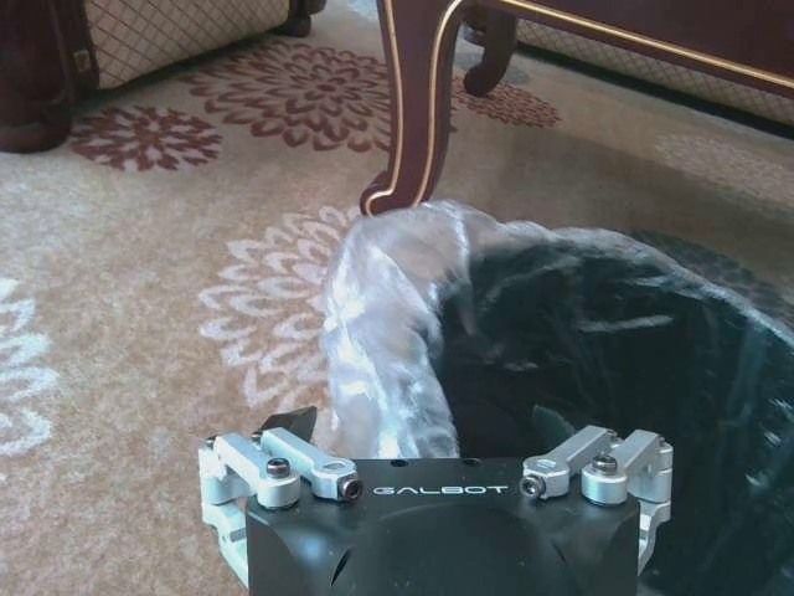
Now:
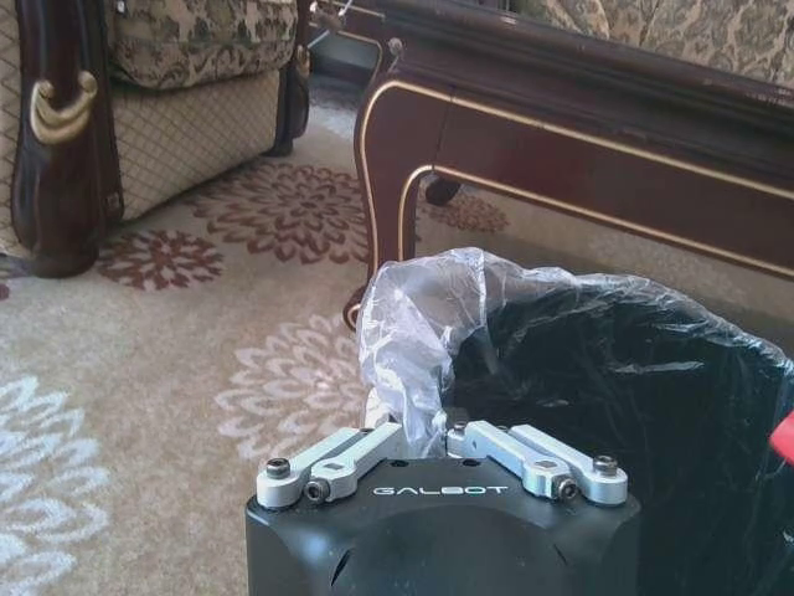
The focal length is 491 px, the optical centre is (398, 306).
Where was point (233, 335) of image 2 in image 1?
[227, 225]
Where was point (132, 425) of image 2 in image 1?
[93, 321]
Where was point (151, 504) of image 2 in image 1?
[108, 415]
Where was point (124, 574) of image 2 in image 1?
[65, 498]
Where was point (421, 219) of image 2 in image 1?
[457, 109]
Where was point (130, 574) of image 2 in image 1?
[73, 499]
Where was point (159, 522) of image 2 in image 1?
[115, 437]
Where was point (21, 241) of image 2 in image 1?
out of view
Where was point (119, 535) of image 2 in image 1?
[64, 451]
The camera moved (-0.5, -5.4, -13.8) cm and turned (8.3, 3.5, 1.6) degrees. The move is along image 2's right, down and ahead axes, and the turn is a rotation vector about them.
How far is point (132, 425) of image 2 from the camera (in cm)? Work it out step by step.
Same point in image 1: (93, 321)
Lens distortion: small
Corrected for the turn = (93, 321) rotated by (-8.3, -3.5, -1.6) degrees = (46, 405)
Shift in x = 46 − 132 = -86 px
Pixels from centre = 46 − 398 = -352 px
Depth = (focal length × move right − pixels from centre × move ahead) / shift = (491 × (-0.5) − (-352) × (-13.8)) / (-86) = (-245.5 − 4857.6) / (-86) = -5103.1 / (-86) = 59.3 cm
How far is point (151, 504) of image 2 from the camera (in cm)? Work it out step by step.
Same point in image 1: (108, 415)
Lens distortion: small
Corrected for the turn = (108, 415) rotated by (-8.3, -3.5, -1.6) degrees = (55, 508)
Shift in x = 55 − 151 = -96 px
Pixels from centre = 55 − 398 = -343 px
Depth = (focal length × move right − pixels from centre × move ahead) / shift = (491 × (-0.5) − (-343) × (-13.8)) / (-96) = (-245.5 − 4733.4) / (-96) = -4978.9 / (-96) = 51.9 cm
